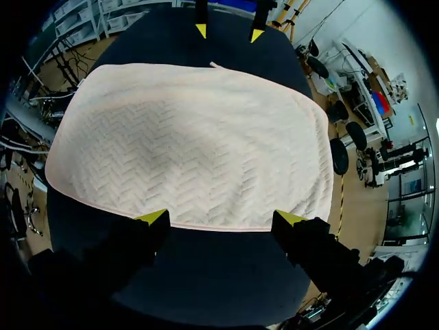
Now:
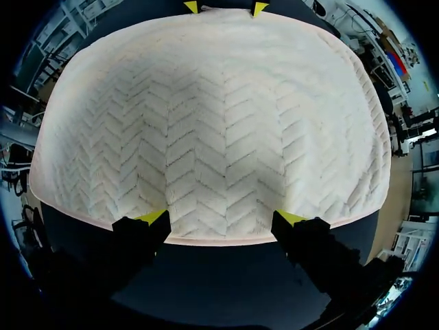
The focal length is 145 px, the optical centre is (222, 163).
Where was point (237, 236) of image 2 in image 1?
[213, 226]
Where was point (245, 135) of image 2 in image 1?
[222, 173]
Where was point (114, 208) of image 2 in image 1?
[140, 205]
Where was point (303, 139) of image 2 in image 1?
[255, 178]
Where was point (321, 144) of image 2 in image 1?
[267, 181]
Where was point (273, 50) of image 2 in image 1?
[250, 116]
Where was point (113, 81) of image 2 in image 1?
[142, 117]
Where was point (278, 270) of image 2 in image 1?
[237, 254]
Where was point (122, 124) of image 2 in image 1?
[151, 154]
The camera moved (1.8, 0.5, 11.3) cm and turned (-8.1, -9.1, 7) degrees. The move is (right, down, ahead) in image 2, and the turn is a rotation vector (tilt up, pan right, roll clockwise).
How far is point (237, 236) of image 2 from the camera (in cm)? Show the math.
Match in image 1: (213, 226)
Lens distortion: too large to triangulate
Depth ≈ 11.1 cm
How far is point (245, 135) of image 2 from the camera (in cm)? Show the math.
Match in image 1: (222, 173)
Lens distortion: small
Corrected for the turn = (222, 173) rotated by (8.1, 9.1, -7) degrees = (245, 151)
Disparity in y = 151 - 135 = 16 px
Pixels from centre = 151 - 163 = -12 px
Depth = (focal length × move down - pixels from centre × move ahead) / disparity = (145 × 0.5 - (-12) × 11.3) / 16 = (72.5 - (-135.6)) / 16 = 208.1 / 16 = 13.0 cm
